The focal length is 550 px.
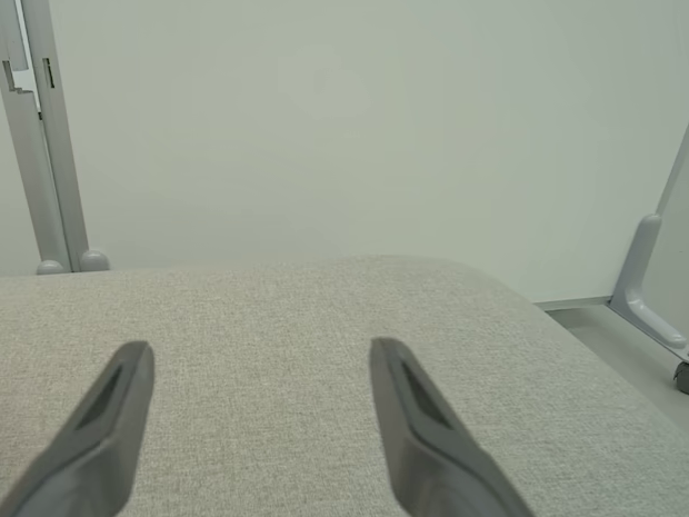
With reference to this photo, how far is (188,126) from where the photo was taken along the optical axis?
2.298 ft

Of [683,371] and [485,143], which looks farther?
[683,371]

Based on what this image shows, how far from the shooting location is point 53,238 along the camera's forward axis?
2.262 ft

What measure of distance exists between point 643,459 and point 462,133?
0.604 m

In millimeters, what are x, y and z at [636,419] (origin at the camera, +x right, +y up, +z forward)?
(162, -91, 329)

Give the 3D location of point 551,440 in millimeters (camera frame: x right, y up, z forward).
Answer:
(106, -95, 296)

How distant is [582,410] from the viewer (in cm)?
32.6

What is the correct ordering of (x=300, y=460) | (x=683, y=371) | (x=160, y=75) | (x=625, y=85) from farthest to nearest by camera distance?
1. (x=683, y=371)
2. (x=625, y=85)
3. (x=160, y=75)
4. (x=300, y=460)

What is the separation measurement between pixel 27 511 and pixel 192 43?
2.250 feet

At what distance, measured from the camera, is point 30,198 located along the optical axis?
658 mm

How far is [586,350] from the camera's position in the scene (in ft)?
1.302

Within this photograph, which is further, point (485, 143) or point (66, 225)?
point (485, 143)

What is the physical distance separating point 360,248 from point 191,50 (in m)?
0.372

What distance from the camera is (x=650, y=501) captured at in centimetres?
26.7

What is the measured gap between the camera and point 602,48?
0.845 m

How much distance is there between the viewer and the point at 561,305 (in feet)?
3.415

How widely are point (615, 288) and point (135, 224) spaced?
0.836 m

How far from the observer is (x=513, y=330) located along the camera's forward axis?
40.5 cm

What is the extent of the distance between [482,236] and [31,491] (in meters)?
0.898

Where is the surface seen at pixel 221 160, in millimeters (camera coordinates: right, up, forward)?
(-164, 132, 733)

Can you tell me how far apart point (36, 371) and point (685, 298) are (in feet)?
4.488

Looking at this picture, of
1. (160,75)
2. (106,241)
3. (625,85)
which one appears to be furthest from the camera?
(625,85)

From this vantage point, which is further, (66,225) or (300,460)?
(66,225)
